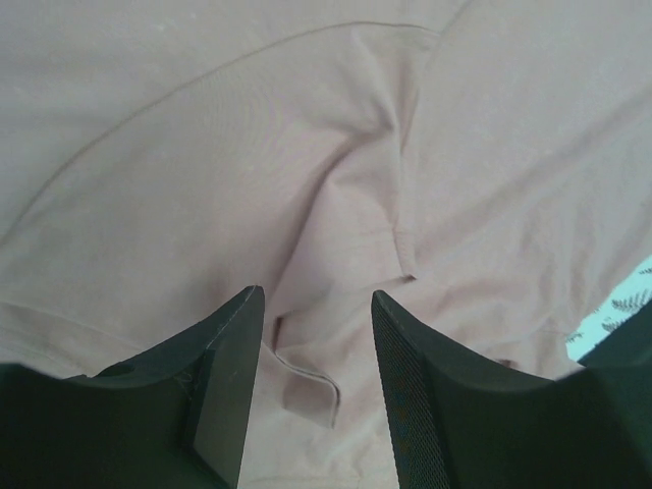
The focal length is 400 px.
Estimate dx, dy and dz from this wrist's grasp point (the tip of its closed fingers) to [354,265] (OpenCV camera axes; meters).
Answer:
(0.021, -0.009, 0.069)

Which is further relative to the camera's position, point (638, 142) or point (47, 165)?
point (638, 142)

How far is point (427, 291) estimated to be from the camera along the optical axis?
0.789ft

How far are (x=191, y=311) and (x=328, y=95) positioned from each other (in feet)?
0.406

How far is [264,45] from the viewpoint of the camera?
0.166m

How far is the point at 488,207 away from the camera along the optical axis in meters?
0.231

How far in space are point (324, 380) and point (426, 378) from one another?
0.176m

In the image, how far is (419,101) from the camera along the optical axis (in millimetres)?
196

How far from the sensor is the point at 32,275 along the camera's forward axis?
0.565ft

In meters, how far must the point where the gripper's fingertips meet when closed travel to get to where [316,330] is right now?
0.080

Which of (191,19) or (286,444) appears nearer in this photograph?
(191,19)

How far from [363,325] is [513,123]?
14.0 cm

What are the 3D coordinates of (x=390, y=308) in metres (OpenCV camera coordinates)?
(0.022, 0.018, 0.118)

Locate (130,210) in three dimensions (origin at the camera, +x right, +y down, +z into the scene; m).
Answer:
(-0.082, -0.017, 0.175)

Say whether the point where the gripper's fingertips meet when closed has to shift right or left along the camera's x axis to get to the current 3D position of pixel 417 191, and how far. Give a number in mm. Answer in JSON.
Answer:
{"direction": "right", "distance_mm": 54}

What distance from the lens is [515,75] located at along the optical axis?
20.6 cm

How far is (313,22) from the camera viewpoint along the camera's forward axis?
0.169 meters

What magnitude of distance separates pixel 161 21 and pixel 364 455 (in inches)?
11.00

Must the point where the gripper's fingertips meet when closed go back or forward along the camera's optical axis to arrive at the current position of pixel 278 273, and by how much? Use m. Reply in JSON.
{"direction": "forward", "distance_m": 0.058}

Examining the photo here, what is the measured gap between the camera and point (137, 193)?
0.173 m

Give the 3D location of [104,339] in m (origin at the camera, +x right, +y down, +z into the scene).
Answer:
(-0.104, 0.044, 0.192)

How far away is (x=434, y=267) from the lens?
0.771 feet

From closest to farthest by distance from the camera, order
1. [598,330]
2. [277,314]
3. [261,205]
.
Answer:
[261,205], [277,314], [598,330]

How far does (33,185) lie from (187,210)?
0.061m

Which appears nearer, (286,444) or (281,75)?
(281,75)

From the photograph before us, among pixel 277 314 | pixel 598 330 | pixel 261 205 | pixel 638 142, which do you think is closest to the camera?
pixel 261 205

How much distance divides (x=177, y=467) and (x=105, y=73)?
14.8 centimetres
